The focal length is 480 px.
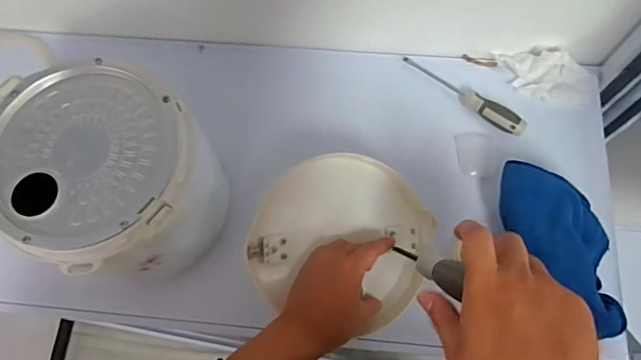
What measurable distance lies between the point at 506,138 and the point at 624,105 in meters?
0.23

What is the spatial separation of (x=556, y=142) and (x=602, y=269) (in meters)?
0.17

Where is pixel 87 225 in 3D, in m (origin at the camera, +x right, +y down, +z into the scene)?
(-0.204, 0.040, 0.415)

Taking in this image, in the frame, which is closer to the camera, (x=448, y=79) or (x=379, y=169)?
(x=379, y=169)

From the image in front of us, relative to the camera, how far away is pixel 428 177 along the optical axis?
2.079 feet

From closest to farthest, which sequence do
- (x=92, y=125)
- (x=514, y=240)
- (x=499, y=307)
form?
(x=499, y=307) < (x=514, y=240) < (x=92, y=125)

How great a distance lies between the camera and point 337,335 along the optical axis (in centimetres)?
47.7

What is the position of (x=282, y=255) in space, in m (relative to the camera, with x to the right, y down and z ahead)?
(-0.043, 0.085, 0.537)

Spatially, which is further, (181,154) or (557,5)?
(557,5)

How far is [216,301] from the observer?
72.8 cm

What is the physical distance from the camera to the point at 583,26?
0.62 m

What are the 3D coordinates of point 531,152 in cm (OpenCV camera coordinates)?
(27.6, -3.6, 62.0)

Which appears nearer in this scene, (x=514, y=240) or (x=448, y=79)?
(x=514, y=240)

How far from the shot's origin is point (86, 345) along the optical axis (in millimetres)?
1543

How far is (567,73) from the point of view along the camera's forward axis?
65.6cm

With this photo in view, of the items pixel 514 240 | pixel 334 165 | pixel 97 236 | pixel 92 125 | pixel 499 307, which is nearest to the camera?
pixel 499 307

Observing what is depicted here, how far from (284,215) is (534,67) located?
39.7cm

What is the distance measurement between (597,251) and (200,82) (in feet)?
1.82

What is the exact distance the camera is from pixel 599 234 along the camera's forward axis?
56.4 cm

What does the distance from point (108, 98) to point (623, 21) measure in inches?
24.17

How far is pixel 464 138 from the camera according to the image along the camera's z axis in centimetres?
63.4

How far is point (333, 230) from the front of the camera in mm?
556

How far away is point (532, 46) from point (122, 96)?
0.53m
